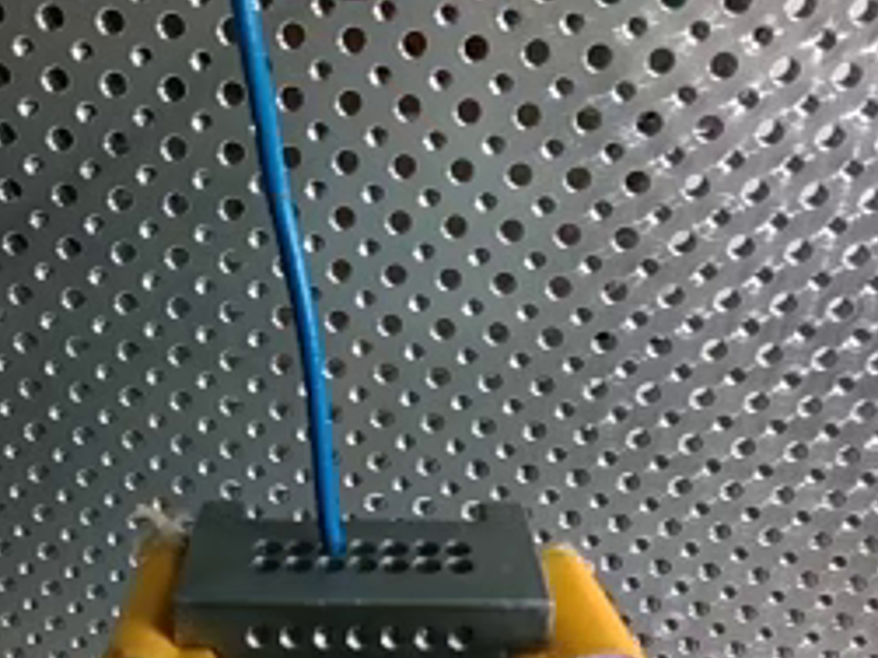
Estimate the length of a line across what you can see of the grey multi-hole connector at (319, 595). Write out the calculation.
True size ≈ 4.4 cm
Opposite edges: (176, 595), (547, 595)
Size in pixels = 547 - 176 = 371 px
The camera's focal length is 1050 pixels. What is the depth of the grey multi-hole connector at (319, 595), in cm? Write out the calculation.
Depth = focal length × true size / size in pixels = 1050 × 4.4 / 371 = 12.5 cm
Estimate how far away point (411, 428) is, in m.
0.41
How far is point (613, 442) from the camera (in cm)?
41.3
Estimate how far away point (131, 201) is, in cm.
38.1
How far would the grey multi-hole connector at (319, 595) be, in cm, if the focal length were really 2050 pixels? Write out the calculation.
Depth = focal length × true size / size in pixels = 2050 × 4.4 / 371 = 24.3 cm
